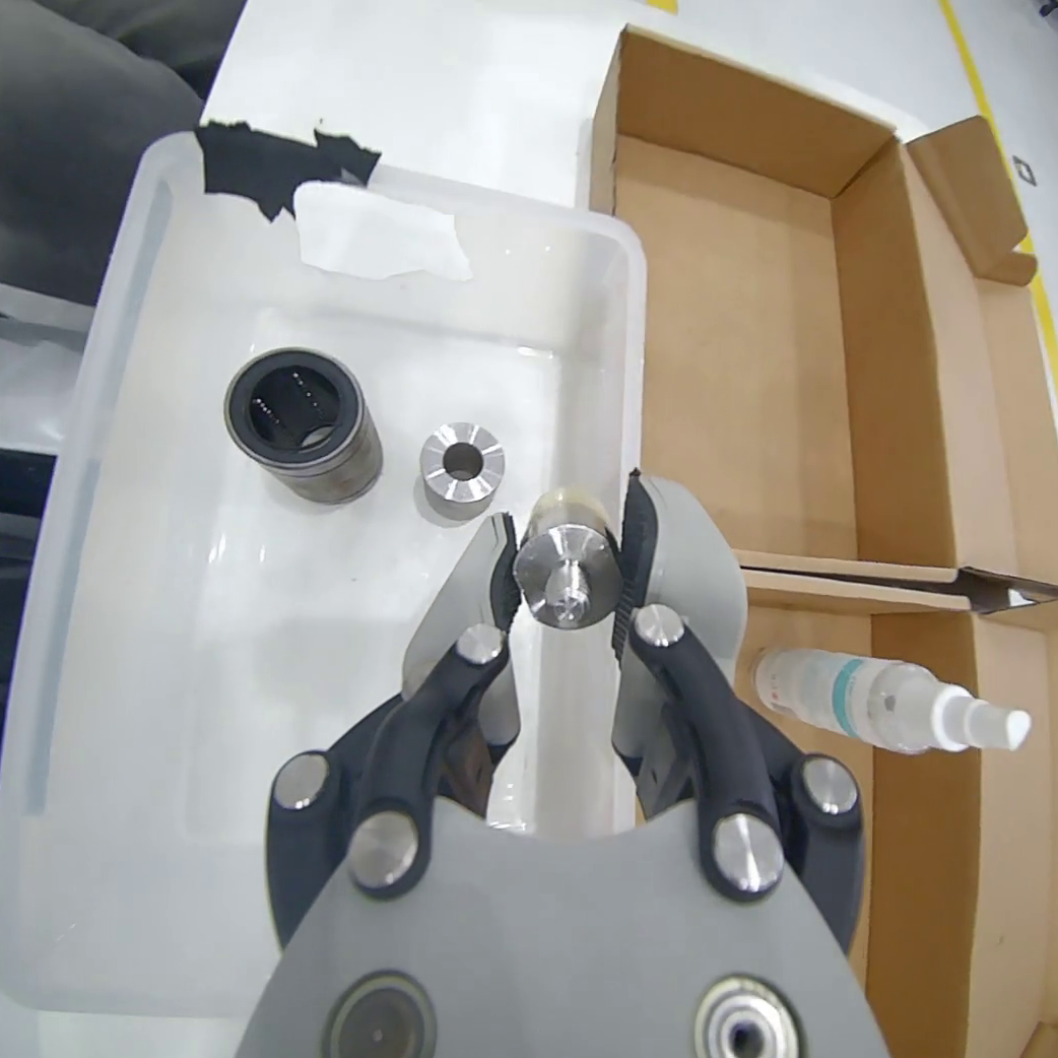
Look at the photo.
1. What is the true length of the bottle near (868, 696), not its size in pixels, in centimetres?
13.5 cm
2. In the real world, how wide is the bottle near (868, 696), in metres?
0.040 m
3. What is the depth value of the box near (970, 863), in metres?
0.246 m
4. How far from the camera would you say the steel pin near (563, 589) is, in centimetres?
10.6 cm
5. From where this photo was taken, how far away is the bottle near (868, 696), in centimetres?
21.5 cm
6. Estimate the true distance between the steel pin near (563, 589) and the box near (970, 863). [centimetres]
31.1 cm
